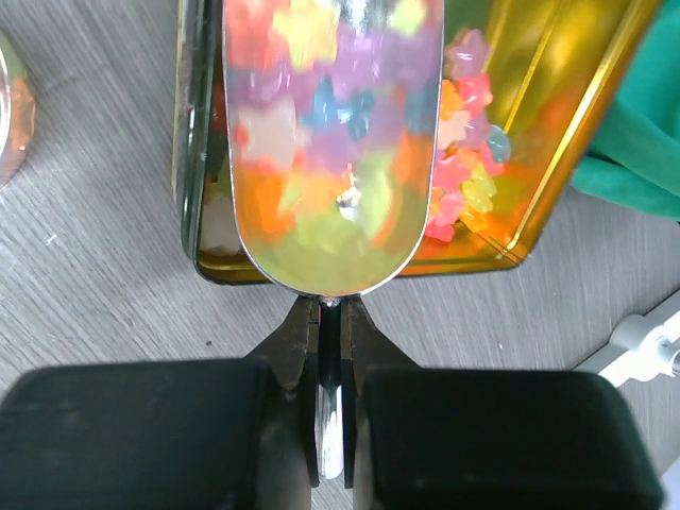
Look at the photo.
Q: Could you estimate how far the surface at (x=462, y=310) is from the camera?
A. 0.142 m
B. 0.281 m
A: B. 0.281 m
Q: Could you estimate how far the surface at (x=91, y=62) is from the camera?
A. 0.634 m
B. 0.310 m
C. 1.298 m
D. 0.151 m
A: D. 0.151 m
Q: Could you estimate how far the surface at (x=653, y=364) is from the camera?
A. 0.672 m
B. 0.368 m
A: B. 0.368 m
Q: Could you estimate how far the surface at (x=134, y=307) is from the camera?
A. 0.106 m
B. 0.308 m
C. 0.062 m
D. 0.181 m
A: D. 0.181 m
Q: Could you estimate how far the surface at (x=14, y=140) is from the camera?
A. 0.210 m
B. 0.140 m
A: B. 0.140 m
